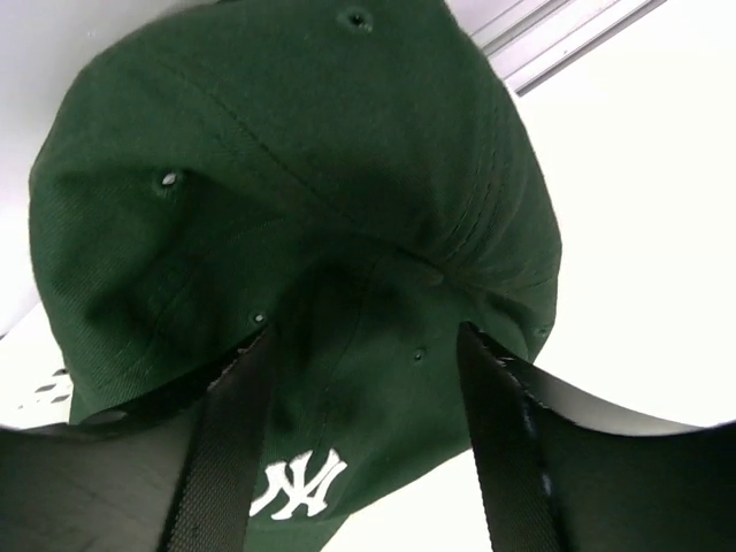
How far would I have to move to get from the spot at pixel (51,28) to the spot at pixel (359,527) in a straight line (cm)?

Around 27.1 centimetres.

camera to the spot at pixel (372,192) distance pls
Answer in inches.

Around 4.8 inches.

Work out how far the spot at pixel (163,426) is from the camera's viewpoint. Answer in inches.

Around 2.8 inches.

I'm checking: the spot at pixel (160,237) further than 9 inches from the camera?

No.

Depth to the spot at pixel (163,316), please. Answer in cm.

Around 13.0 centimetres.

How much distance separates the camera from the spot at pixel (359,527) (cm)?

Around 26.0 centimetres.

